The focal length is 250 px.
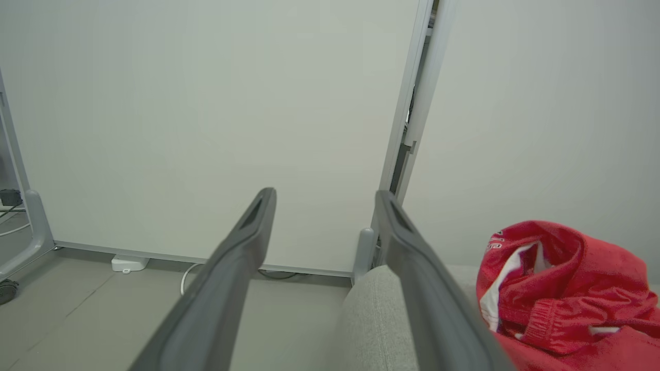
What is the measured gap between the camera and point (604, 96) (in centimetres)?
57.8

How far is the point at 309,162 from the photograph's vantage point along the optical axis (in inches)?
25.33

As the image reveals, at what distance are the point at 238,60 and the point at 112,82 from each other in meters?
0.30

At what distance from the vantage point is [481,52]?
547 millimetres

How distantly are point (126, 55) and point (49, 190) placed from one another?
462 mm

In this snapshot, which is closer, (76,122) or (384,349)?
(384,349)

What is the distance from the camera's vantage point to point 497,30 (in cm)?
52.8

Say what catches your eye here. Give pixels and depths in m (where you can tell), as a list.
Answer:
- seat (371, 319): 0.337 m
- clothing (562, 288)

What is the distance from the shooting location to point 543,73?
1.844 feet

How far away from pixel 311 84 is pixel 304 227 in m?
0.38

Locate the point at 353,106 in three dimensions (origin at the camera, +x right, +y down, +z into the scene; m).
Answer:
(0.060, -0.181, 0.594)

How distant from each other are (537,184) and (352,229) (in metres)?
0.52

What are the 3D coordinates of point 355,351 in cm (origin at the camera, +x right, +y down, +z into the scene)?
(3.5, 21.6, 32.0)

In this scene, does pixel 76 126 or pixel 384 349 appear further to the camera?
pixel 76 126

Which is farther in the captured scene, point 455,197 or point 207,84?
point 455,197

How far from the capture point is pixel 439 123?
1.996 ft

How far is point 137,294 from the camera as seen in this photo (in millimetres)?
693

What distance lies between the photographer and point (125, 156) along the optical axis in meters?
0.63
